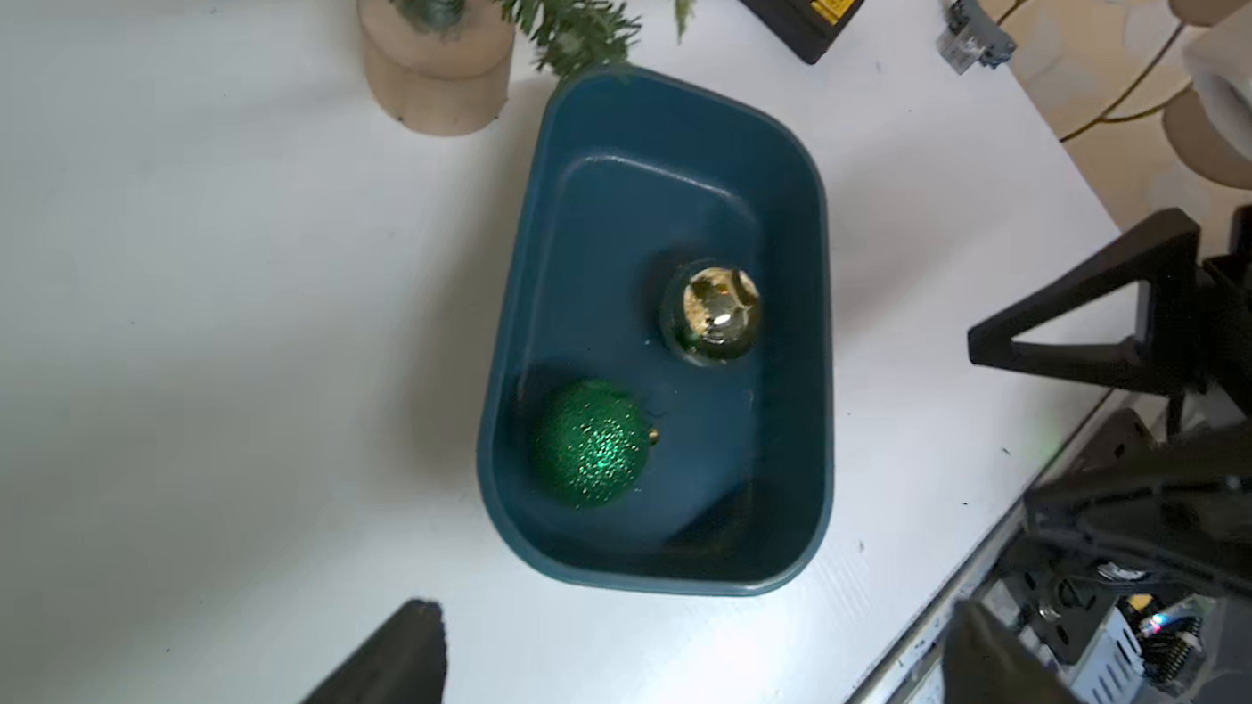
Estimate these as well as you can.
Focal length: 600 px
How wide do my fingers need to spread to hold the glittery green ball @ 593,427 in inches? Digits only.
2.0
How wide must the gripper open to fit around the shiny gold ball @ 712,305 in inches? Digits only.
2.2
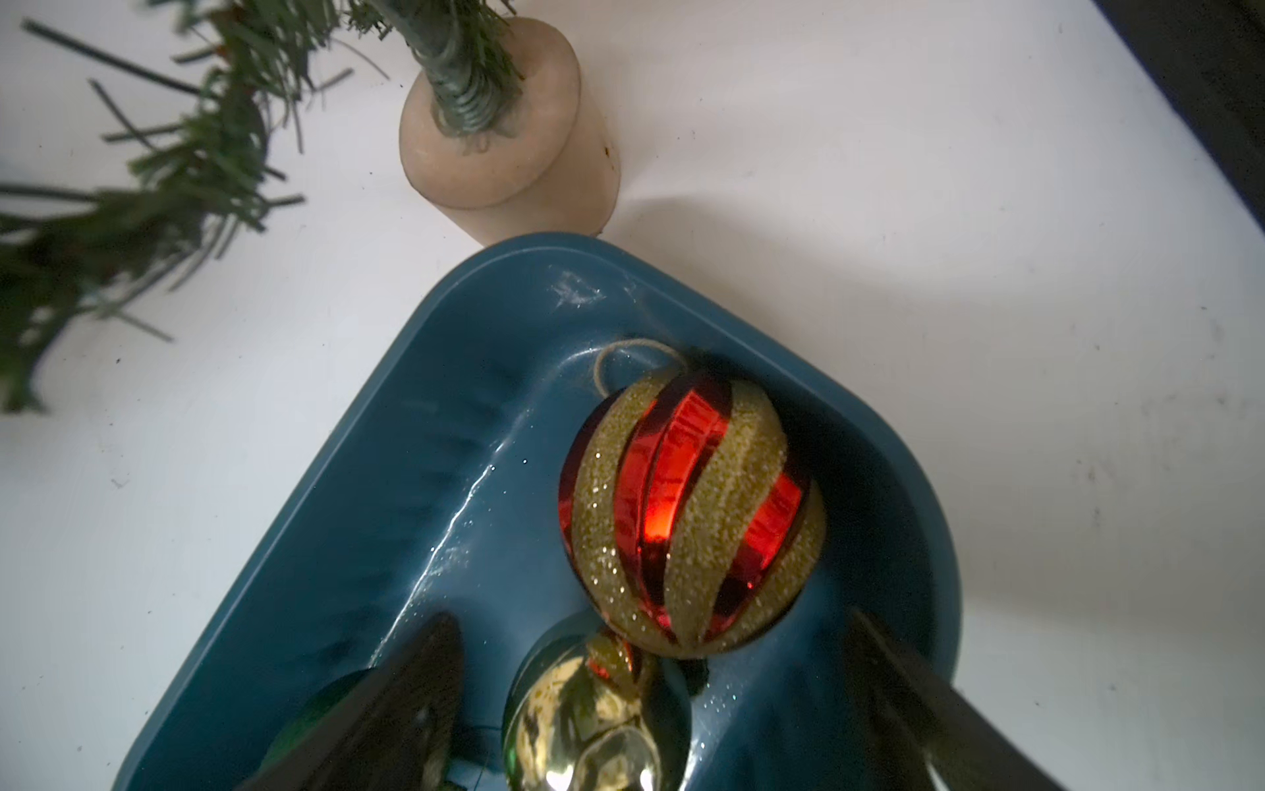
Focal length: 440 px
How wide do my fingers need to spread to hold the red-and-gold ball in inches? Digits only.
2.6
